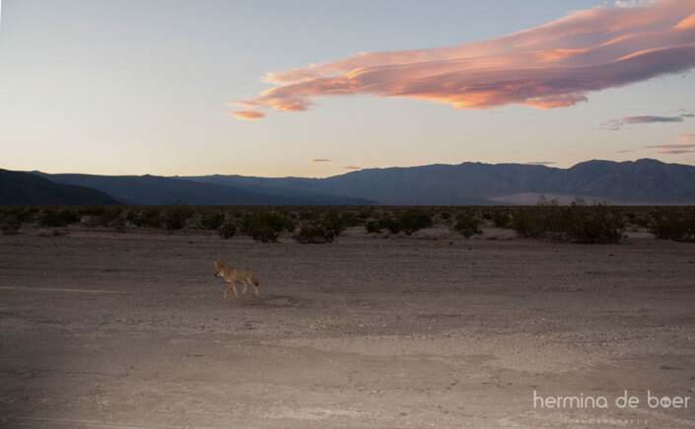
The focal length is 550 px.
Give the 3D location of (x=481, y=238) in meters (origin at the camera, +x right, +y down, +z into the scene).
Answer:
(7.95, 1.40, 32.38)

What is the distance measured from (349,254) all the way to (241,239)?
428 inches

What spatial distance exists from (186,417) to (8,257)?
18.4 meters

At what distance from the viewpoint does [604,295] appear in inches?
500

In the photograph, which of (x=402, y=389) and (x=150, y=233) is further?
(x=150, y=233)

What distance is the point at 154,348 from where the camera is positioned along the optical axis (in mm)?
7812

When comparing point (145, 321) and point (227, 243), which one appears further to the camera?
point (227, 243)

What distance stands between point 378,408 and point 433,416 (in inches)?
22.7

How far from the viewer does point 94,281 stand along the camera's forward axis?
14594 millimetres

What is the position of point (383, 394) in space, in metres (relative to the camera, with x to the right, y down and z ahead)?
(0.40, 1.99, 6.02)

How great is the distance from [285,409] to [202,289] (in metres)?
8.29

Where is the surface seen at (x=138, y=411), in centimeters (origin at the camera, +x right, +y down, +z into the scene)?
(-211, 199, 551)

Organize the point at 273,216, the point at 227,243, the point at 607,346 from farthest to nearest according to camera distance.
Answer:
1. the point at 273,216
2. the point at 227,243
3. the point at 607,346

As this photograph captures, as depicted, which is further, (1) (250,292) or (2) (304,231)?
(2) (304,231)

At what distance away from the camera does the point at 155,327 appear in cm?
909

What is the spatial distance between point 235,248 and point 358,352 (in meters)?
18.4

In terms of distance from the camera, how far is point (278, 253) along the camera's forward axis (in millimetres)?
22641

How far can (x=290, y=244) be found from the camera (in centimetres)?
2770

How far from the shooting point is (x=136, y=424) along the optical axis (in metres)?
5.21

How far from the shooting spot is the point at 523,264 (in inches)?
744

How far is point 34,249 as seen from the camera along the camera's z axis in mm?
23547

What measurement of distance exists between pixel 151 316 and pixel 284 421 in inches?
222

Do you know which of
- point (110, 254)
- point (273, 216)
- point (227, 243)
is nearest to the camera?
point (110, 254)
